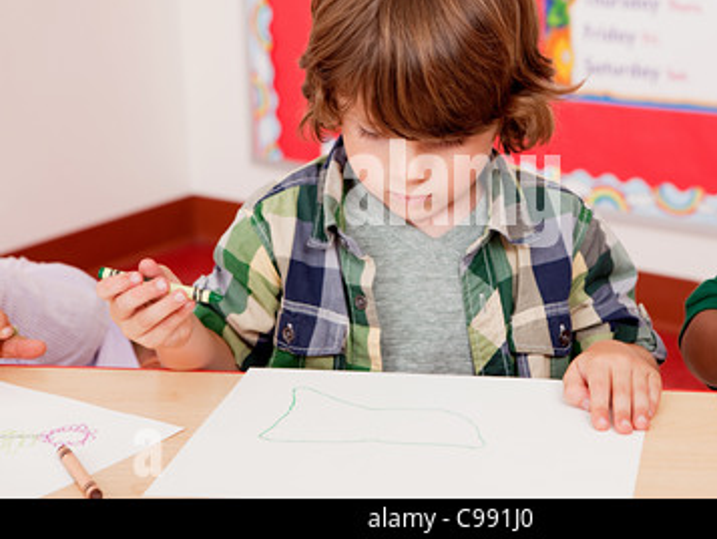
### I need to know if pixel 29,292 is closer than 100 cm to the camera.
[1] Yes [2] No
2

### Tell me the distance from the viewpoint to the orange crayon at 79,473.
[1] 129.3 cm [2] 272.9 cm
1

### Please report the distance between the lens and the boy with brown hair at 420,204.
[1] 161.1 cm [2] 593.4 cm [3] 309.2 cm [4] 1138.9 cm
1

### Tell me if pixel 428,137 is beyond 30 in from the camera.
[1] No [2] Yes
2

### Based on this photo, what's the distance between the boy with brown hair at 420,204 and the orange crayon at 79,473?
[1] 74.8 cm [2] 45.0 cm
2

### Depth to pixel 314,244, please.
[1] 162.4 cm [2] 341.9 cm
1

